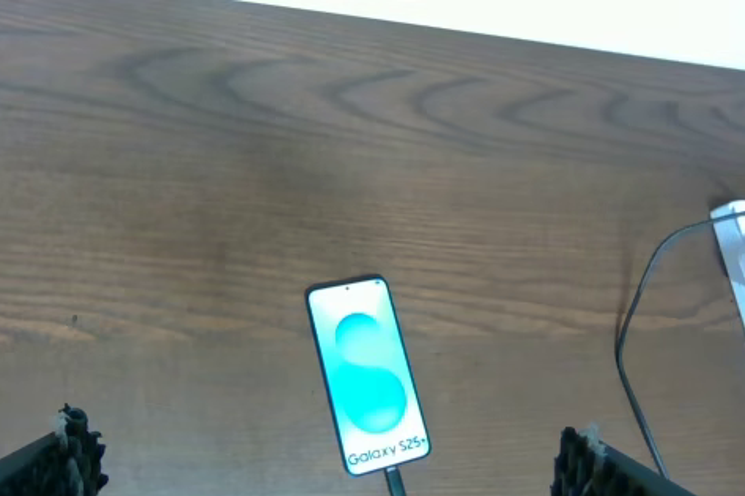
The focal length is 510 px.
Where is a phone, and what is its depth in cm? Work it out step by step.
Position in the image: (380, 425)
Opposite edges: (343, 280), (389, 465)
Size in the image = sqrt((389 - 343)^2 + (465 - 280)^2) = 191 px
Real size: about 15.8 cm
Distance = focal length * real size / size in the image = 510 * 15.8 / 191 = 42.2 cm
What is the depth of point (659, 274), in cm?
54.0
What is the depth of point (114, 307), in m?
0.41
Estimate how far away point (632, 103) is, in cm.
60.6
